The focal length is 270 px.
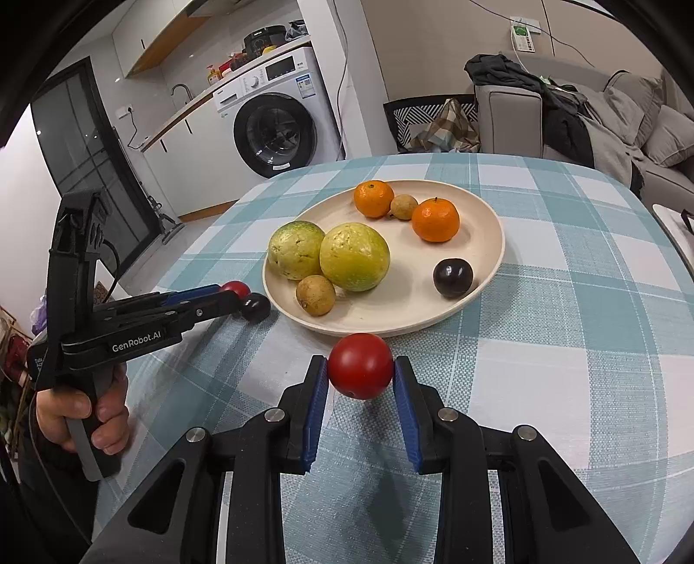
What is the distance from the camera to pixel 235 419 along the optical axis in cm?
15.2

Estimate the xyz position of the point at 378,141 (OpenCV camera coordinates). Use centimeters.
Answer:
(9.4, -78.9, 114.7)

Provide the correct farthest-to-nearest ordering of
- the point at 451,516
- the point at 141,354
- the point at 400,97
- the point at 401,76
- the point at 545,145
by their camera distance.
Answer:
the point at 400,97
the point at 401,76
the point at 545,145
the point at 141,354
the point at 451,516

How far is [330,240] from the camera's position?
0.173 meters

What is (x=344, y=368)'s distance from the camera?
11.1cm

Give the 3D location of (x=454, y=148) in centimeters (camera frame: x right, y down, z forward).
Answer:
(48.9, -78.3, 114.4)

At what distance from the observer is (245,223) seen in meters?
0.360

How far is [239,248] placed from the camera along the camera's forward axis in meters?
0.309

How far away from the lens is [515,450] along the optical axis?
58mm

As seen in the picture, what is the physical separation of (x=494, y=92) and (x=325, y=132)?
0.737m

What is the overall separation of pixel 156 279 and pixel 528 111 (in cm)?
215.1

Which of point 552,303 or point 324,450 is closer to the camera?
point 324,450

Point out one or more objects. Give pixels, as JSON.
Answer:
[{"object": "plate", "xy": [485, 277]}]

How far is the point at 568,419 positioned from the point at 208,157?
1.934 meters

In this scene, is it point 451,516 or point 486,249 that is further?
point 486,249

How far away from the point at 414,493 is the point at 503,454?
0.214 ft

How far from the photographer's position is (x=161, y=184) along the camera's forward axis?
166.3 centimetres

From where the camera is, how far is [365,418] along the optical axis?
0.137 meters
